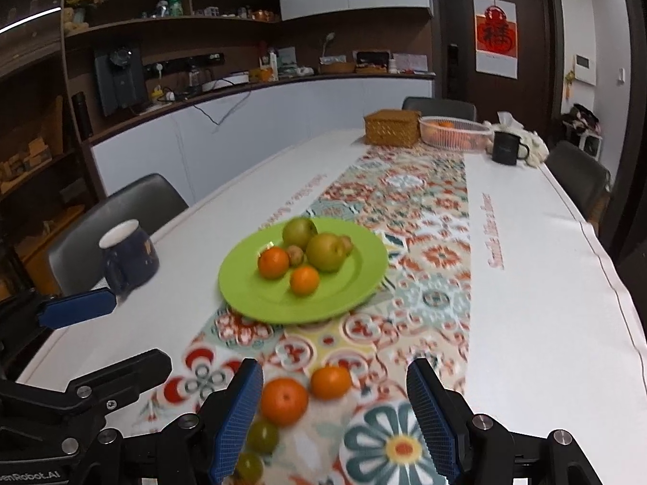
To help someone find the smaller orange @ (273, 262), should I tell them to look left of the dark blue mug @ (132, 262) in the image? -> no
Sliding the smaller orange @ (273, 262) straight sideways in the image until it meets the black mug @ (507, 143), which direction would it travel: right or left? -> right
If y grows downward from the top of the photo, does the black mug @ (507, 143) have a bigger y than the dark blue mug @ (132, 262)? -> no
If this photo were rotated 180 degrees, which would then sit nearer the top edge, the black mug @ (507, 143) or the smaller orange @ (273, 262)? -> the smaller orange
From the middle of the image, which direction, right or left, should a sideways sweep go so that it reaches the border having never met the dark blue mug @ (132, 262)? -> right
